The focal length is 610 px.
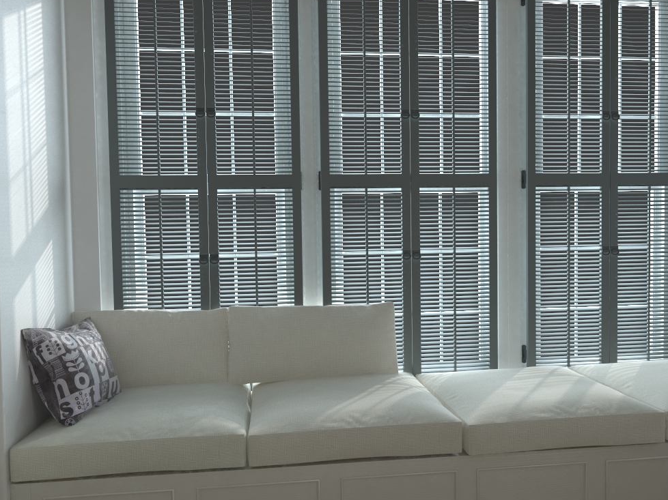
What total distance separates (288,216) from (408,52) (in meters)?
0.97

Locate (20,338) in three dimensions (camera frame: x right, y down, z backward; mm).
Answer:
(-1102, 312, -2134)

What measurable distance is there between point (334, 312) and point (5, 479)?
1.43m

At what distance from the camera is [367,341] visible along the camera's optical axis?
2759 millimetres

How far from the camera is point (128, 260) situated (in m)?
2.76

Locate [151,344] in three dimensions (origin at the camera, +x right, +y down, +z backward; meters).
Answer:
(-0.80, 0.42, -2.66)

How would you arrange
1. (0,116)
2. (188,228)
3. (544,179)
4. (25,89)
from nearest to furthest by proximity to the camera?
(0,116) < (25,89) < (188,228) < (544,179)

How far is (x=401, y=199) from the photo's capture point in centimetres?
291

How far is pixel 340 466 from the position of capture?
84.7 inches

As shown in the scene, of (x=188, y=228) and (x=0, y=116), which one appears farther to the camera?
(x=188, y=228)

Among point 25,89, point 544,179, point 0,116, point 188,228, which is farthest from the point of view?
point 544,179

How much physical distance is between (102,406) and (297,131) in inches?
57.1

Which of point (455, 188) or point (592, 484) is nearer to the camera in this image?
point (592, 484)

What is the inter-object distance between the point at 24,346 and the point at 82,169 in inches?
36.2

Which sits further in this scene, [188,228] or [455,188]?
[455,188]

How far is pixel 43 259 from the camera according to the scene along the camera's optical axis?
7.80 ft

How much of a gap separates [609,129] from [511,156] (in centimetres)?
51

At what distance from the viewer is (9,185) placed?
2.07m

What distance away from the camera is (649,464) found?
7.52 feet

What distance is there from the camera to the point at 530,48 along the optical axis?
295 centimetres

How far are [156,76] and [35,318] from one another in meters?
1.19

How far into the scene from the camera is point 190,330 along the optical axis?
8.87 feet

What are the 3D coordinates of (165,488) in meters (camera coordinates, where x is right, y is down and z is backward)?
(-0.58, 0.82, -2.08)
